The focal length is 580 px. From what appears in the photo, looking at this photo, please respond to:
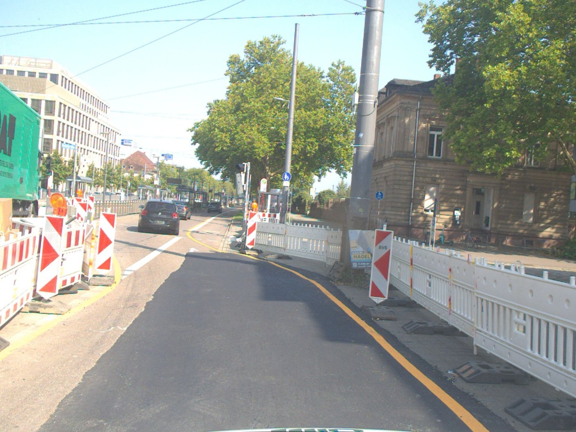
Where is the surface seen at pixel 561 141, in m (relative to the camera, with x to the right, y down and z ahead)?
(17.48, -4.56, 37.24)

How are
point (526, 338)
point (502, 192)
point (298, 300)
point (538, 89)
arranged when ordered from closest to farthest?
1. point (526, 338)
2. point (298, 300)
3. point (538, 89)
4. point (502, 192)

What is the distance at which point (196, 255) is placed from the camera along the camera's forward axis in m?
17.1

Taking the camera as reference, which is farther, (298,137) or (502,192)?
(298,137)

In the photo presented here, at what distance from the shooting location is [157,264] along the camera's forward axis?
579 inches

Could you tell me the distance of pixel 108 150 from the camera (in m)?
32.9

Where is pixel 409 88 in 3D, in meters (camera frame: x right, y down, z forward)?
(8.60, -8.59, 41.15)

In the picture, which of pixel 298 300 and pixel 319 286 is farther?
pixel 319 286

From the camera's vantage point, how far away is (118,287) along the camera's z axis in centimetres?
1072

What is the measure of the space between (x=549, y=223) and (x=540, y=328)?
40.1 m

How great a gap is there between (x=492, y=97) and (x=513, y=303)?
27.4 metres

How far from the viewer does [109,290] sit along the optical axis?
1029cm

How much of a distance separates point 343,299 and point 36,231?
523 centimetres

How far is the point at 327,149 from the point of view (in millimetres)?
64342

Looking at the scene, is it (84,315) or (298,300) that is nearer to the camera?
(84,315)

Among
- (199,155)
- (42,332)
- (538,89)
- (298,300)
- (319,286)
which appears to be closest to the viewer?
(42,332)

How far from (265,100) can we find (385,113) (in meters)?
16.3

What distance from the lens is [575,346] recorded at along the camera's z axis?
5066 mm

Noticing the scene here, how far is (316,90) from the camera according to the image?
2254 inches

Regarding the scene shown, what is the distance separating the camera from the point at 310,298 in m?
9.54

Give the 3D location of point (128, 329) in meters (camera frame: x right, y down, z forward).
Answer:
(-2.05, 1.39, 7.44)

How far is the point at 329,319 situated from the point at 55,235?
13.0 feet

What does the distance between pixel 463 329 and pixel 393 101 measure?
37.2m
